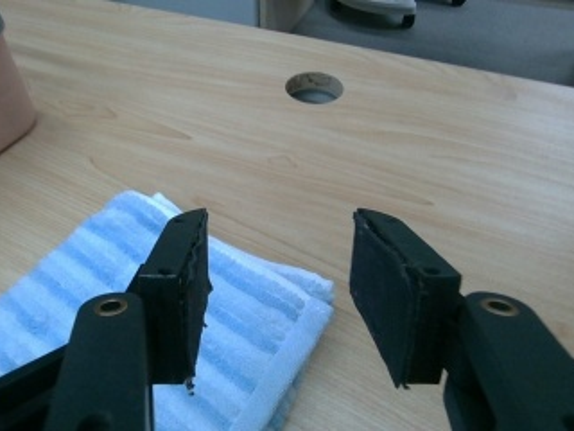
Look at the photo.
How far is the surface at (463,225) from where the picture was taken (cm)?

about 24.6 cm

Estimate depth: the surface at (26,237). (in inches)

about 8.9 in

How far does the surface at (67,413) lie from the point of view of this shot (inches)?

about 1.7 in

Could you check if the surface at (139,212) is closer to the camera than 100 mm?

no

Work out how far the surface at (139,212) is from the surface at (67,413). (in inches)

about 6.8 in

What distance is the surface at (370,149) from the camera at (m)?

about 0.288 m

